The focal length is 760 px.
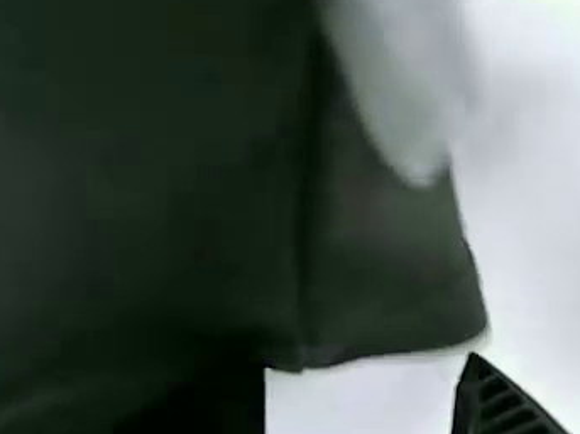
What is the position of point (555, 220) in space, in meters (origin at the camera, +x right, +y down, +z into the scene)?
(0.047, 0.001, 0.135)

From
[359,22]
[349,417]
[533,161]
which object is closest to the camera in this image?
[359,22]

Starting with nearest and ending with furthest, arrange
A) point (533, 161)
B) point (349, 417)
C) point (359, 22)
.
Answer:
point (359, 22)
point (533, 161)
point (349, 417)

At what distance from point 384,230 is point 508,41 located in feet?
0.112

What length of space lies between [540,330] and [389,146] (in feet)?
0.197

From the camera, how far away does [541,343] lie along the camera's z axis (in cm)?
15.4

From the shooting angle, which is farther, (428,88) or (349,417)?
(349,417)

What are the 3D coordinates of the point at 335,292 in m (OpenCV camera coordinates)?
(0.008, 0.013, 0.130)

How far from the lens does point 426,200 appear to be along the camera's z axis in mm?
124

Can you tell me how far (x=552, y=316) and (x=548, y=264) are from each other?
15mm

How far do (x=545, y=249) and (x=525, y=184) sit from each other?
0.053 ft

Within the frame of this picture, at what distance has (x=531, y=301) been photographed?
146mm

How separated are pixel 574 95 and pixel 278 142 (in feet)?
0.155

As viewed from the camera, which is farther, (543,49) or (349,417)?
(349,417)

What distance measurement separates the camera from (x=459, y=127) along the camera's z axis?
0.392ft

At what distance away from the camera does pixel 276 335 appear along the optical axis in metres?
0.132

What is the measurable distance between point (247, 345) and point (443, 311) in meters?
0.037

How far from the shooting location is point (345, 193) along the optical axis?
0.119 metres

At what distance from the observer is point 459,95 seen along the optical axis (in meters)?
0.115

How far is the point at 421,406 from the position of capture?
0.159 meters

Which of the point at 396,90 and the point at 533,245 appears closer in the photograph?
the point at 396,90

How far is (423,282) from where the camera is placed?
0.435ft

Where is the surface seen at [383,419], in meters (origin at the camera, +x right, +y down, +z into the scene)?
(0.020, 0.043, 0.160)
